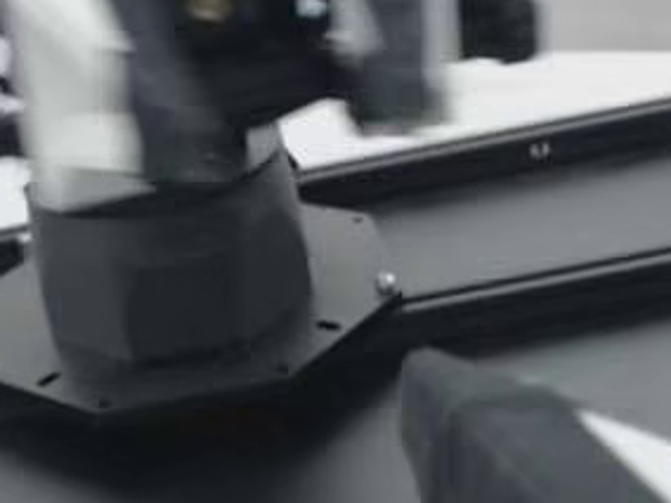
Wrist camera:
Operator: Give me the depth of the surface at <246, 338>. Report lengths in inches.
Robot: 26.4
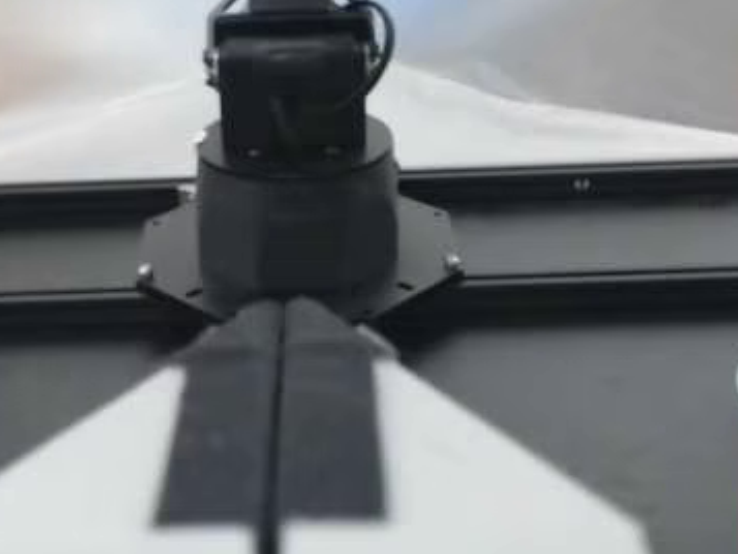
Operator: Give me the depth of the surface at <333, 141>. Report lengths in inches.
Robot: 29.9
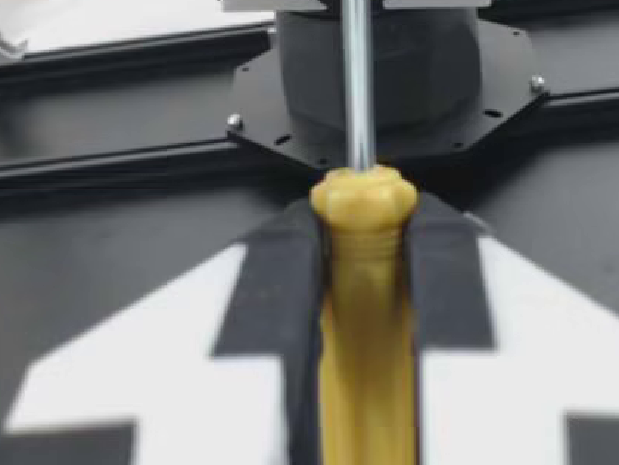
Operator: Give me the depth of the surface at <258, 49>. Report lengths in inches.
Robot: 29.3
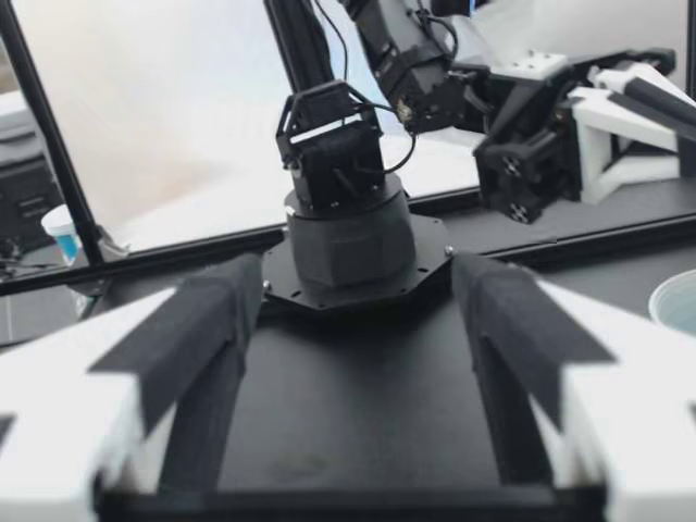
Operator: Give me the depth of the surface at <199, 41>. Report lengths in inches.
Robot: 32.2
